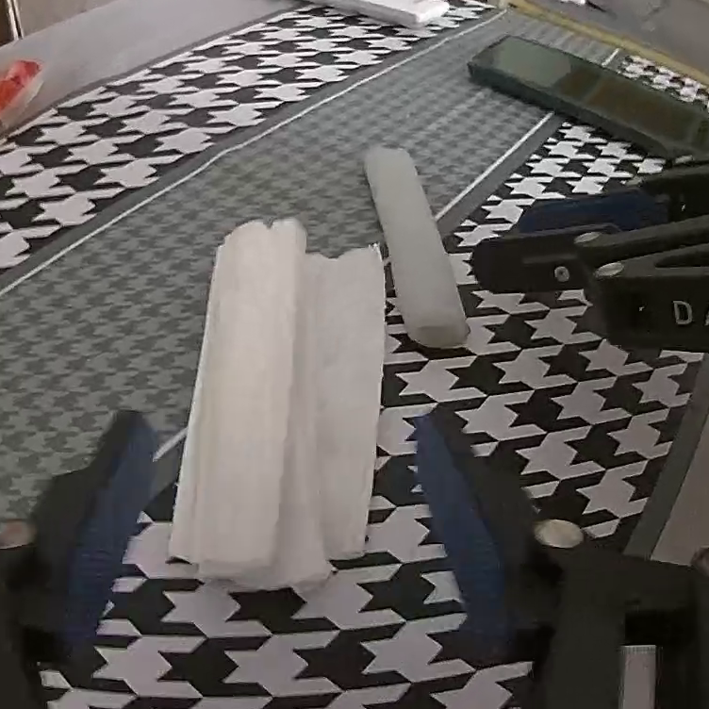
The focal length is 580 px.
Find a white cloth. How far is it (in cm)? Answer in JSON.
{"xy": [280, 449], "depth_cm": 15.1}
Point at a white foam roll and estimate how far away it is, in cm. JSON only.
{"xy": [427, 291], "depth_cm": 19.7}
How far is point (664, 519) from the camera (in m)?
0.135
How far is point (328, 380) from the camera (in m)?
0.175
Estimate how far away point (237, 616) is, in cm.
12.9
